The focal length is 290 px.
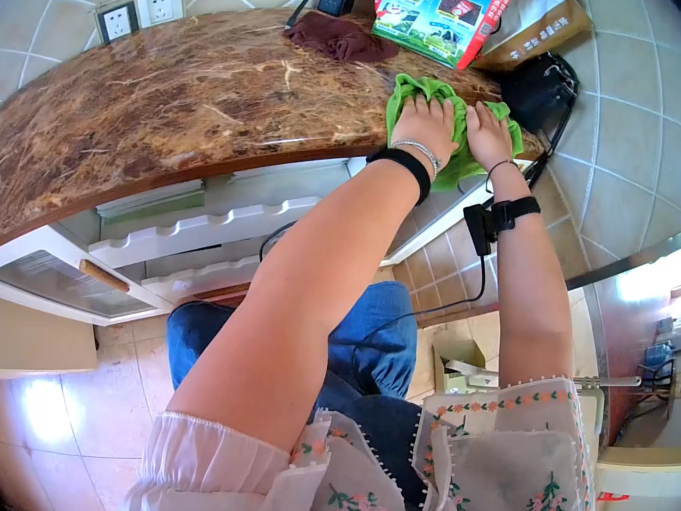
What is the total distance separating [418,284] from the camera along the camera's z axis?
1112 millimetres

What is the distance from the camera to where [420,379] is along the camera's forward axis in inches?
43.69

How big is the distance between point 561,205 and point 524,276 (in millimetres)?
388

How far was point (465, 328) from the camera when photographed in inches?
50.40

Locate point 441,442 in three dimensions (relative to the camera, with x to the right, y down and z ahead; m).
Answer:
(0.093, 0.164, 0.202)

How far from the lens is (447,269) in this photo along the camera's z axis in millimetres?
937

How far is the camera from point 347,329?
0.604 metres

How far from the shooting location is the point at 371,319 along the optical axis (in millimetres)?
616

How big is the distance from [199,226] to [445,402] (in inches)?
16.45

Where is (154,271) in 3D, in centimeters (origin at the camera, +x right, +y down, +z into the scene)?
(-47.6, 3.5, 61.7)

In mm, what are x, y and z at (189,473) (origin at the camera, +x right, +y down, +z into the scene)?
(-78, 113, 100)

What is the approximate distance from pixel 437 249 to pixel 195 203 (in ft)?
2.565

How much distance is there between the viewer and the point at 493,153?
1.063 feet

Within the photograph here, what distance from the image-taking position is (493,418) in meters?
0.213

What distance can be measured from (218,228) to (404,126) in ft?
1.036

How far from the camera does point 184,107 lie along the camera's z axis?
27.0 centimetres

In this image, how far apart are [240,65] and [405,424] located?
0.490 metres

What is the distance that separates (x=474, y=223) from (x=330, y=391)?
0.347 m
